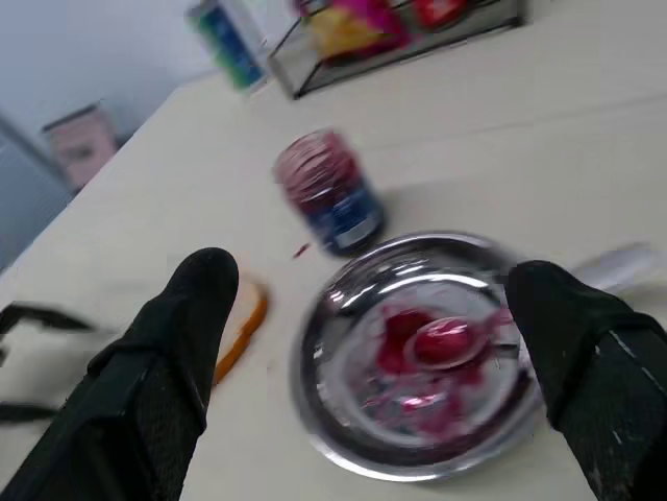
[request] Need depth of pixel (427, 79) from the camera. No need to be exact.
[reply] 41 centimeters
[request] Assess if pixel (199, 281) is at a larger distance from the camera than pixel (413, 343).
[reply] no
[request] How far is pixel (279, 473) located from pixel (427, 79)? No need to be exact.
[reply] 37 centimeters
[request] So how far is pixel (620, 440) from pixel (199, 281)? No need to be exact.
[reply] 8 centimeters
[request] What's the camera depth reading for pixel (279, 473)? No need to be exact.
[reply] 22 centimeters
[request] Depth of pixel (76, 209) from the viewer? No need to be exact.
[reply] 71 centimeters
